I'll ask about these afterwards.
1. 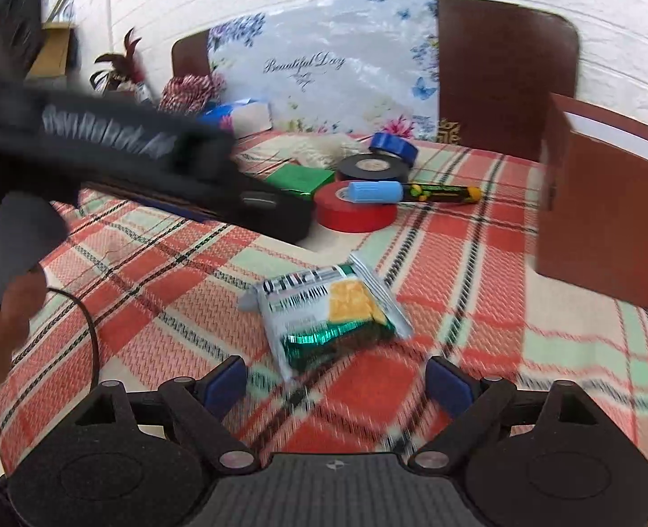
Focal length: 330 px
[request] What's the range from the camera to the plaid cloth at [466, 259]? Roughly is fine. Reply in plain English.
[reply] The plaid cloth at [466, 259] appears at a camera distance of 213 mm.
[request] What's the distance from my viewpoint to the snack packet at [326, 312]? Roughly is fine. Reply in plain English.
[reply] Judging by eye, the snack packet at [326, 312] is 145 mm from the camera.
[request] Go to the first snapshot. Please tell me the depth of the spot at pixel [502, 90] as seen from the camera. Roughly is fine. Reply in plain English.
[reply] Along the camera's viewing axis, the spot at pixel [502, 90] is 358 mm out.
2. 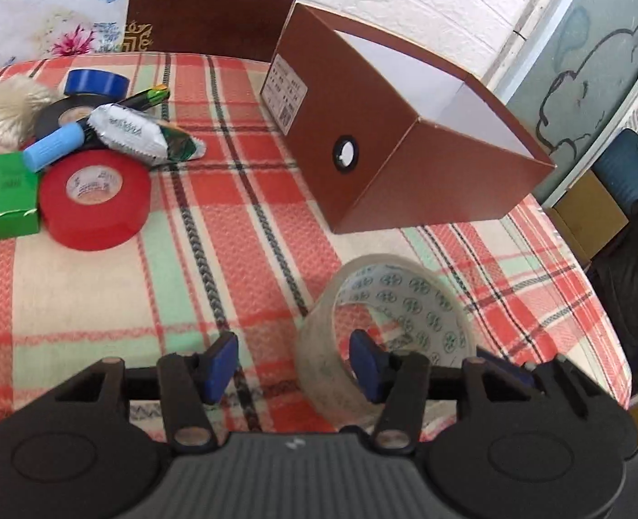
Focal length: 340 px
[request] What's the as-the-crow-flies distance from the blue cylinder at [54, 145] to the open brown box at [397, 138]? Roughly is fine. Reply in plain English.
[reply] The blue cylinder at [54, 145] and the open brown box at [397, 138] sit about 204 mm from each other.
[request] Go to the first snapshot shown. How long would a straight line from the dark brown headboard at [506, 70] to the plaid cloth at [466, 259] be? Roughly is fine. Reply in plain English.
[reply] The straight-line distance between the dark brown headboard at [506, 70] and the plaid cloth at [466, 259] is 321 mm.
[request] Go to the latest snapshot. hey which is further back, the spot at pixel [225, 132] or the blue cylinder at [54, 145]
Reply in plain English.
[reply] Of the spot at pixel [225, 132] and the blue cylinder at [54, 145], the more remote from the camera is the spot at pixel [225, 132].
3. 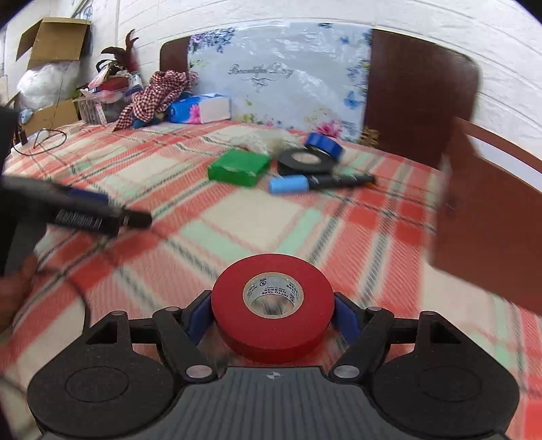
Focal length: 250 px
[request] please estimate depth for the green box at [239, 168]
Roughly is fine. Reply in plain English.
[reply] The green box at [239, 168] is at a depth of 265 mm.
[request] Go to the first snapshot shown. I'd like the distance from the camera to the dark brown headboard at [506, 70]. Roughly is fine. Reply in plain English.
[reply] The dark brown headboard at [506, 70] has a depth from the camera of 341 mm.
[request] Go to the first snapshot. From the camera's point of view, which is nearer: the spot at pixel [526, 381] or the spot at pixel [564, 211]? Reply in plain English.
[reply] The nearer to the camera, of the spot at pixel [526, 381] and the spot at pixel [564, 211], is the spot at pixel [526, 381].
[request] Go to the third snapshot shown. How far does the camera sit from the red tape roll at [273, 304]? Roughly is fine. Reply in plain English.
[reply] The red tape roll at [273, 304] sits 125 mm from the camera.
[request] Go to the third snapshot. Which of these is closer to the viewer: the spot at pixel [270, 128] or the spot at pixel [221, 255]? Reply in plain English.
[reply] The nearer to the camera, of the spot at pixel [270, 128] and the spot at pixel [221, 255], is the spot at pixel [221, 255].
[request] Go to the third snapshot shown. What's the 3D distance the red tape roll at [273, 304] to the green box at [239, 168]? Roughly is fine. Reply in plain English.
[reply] The real-world distance between the red tape roll at [273, 304] and the green box at [239, 168] is approximately 180 mm.
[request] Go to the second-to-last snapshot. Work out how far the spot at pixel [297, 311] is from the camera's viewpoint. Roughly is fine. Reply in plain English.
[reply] In camera coordinates, the spot at pixel [297, 311] has a depth of 188 mm.
